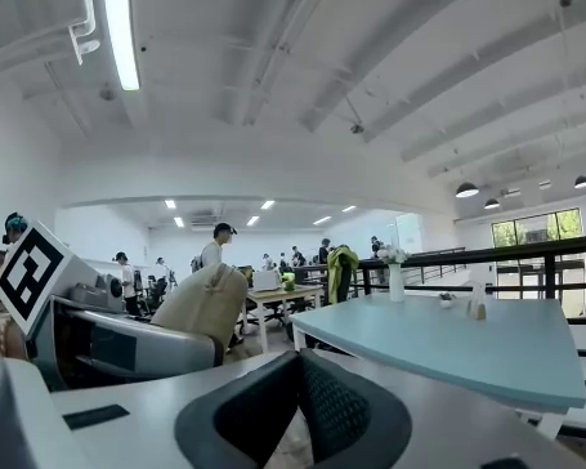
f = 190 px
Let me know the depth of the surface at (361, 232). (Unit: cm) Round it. 550 centimeters
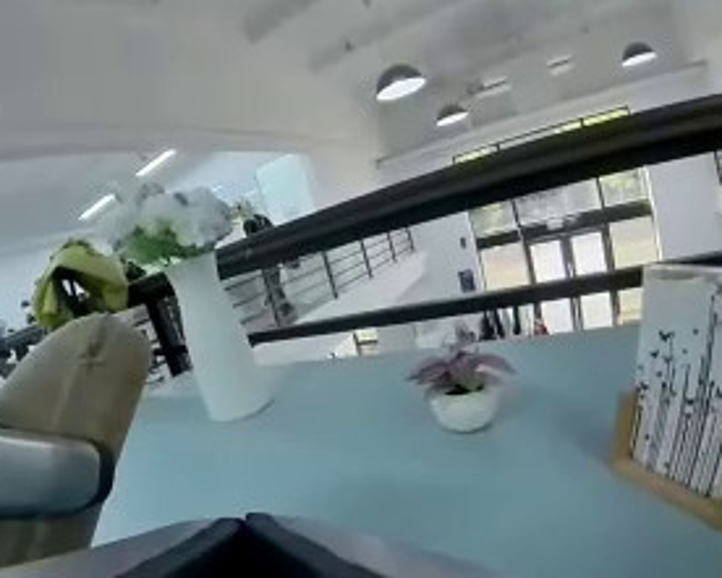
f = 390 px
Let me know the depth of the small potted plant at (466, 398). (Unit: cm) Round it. 35 centimeters
